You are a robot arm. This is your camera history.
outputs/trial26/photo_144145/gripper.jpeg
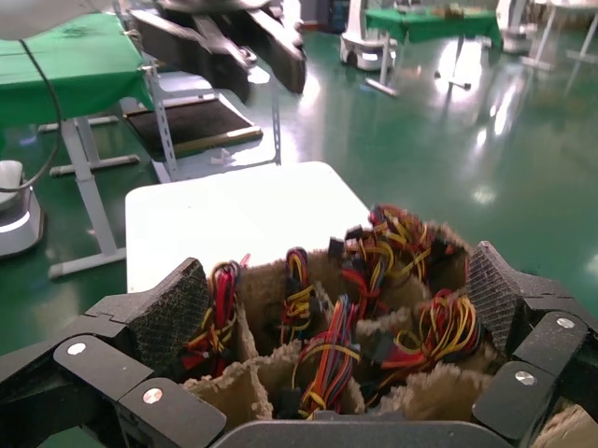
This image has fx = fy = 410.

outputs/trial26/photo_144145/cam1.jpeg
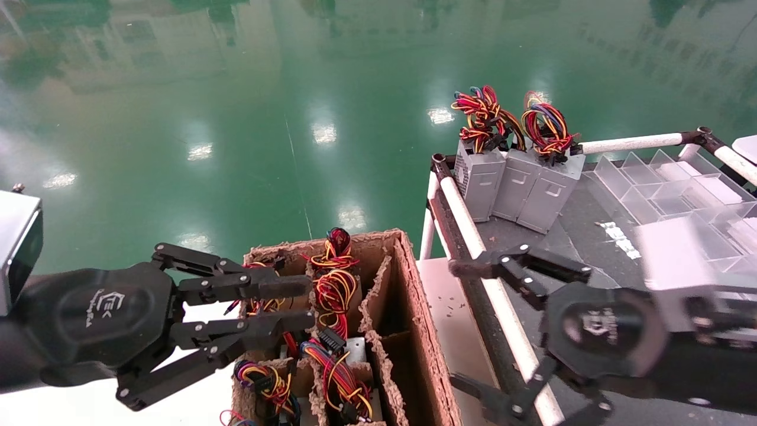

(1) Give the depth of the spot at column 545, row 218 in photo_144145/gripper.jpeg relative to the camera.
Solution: It's about 2.21 m away.
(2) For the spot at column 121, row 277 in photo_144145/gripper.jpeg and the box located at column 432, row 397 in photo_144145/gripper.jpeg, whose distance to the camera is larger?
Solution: The spot at column 121, row 277 in photo_144145/gripper.jpeg, by depth.
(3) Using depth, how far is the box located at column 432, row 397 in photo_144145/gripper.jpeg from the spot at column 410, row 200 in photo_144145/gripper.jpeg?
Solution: Just about 2.04 m.
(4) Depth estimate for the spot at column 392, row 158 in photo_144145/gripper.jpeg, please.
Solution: 2.74 m from the camera.
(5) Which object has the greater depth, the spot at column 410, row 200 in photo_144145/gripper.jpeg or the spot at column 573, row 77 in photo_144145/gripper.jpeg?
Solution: The spot at column 573, row 77 in photo_144145/gripper.jpeg, by depth.
